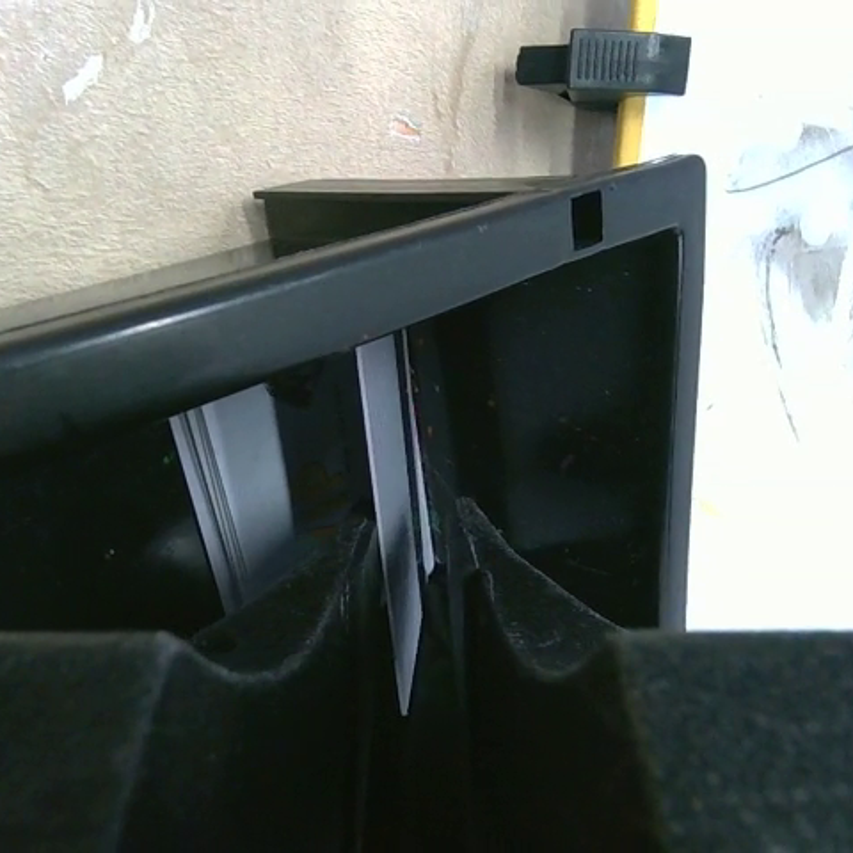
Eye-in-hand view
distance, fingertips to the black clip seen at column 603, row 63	0.11 m.
